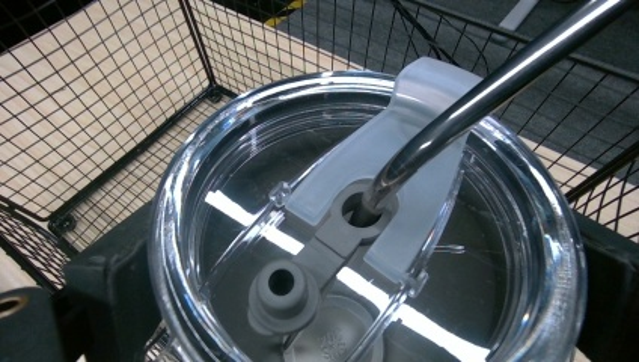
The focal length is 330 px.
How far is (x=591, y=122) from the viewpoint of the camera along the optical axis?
1147 mm

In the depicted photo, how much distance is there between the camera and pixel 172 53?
0.390 metres

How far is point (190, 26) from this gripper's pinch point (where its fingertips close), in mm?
263

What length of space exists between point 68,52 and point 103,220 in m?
0.251

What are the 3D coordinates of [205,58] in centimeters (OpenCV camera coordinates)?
(-11.2, -12.2, 32.4)

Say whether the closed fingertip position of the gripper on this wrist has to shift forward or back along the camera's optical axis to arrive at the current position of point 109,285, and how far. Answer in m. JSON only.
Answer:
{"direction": "back", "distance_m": 0.058}

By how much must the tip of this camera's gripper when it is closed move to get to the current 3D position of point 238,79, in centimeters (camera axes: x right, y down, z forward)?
(-9.9, -12.0, 25.4)

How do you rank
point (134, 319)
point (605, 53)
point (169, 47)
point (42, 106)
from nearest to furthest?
point (134, 319) → point (42, 106) → point (169, 47) → point (605, 53)

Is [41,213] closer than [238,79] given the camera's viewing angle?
Yes

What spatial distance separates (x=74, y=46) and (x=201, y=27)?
15.3 centimetres

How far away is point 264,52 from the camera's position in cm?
39.1

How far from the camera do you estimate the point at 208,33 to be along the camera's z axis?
0.410m

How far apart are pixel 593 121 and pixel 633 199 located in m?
1.127

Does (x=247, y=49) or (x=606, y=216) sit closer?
(x=606, y=216)

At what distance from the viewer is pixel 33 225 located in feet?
0.845

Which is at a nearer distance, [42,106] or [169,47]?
[42,106]

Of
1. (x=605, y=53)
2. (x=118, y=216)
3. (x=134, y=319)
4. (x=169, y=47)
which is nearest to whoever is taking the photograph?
(x=134, y=319)

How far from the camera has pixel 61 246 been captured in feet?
0.846

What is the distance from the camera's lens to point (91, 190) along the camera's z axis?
0.949 feet

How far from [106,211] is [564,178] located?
16.20 inches

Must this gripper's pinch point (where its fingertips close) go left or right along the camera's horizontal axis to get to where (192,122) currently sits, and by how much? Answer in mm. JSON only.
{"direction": "left", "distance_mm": 138}

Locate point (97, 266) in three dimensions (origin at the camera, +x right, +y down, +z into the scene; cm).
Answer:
(-3.7, 1.4, 5.4)

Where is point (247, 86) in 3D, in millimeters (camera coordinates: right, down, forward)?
(-78, -103, 359)

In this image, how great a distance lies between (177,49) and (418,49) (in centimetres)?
116.5

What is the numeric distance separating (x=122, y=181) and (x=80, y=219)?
4.5 centimetres

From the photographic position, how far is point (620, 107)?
46.73 inches

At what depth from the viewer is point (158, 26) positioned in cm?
41.8
